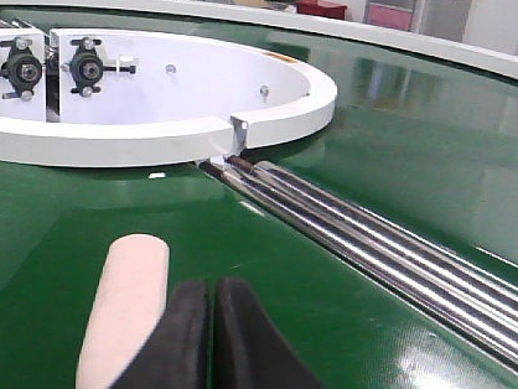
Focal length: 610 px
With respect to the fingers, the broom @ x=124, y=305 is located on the left.
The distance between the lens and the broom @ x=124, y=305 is thirteen inches.
